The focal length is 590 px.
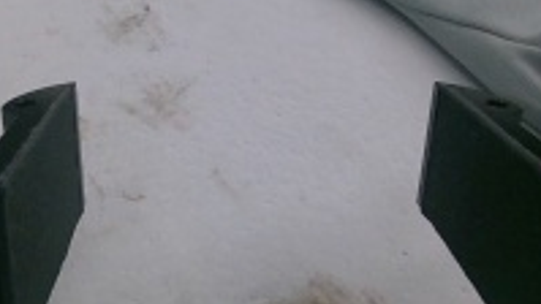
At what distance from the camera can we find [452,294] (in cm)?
13.3

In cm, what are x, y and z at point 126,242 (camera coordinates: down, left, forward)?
(2.1, 3.3, 13.2)

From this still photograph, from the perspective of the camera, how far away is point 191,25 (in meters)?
0.18

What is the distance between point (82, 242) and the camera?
0.13 m

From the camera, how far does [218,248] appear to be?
0.13 m

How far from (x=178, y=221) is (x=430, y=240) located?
0.190ft

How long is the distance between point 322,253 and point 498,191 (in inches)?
2.14

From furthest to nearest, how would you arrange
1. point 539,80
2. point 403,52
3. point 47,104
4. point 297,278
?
point 403,52, point 539,80, point 297,278, point 47,104

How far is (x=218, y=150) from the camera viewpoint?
5.99 inches

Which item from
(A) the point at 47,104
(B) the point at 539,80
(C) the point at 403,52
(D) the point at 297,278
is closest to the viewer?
(A) the point at 47,104

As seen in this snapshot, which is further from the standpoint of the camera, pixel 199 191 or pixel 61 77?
pixel 61 77

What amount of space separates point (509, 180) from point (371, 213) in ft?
0.19

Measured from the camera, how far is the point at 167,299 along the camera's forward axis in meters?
0.12

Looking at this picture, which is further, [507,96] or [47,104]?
[507,96]

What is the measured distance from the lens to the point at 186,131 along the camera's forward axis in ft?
0.51

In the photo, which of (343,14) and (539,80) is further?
(343,14)

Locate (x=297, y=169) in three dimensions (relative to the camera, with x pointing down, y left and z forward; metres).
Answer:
(0.004, -0.006, 0.150)

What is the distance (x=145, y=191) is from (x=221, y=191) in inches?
0.73

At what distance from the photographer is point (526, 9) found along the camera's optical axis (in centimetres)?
17.5

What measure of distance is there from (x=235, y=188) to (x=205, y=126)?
0.071 feet

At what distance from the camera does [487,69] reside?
168mm

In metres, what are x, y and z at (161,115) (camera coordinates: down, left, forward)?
(-0.010, 0.030, 0.158)
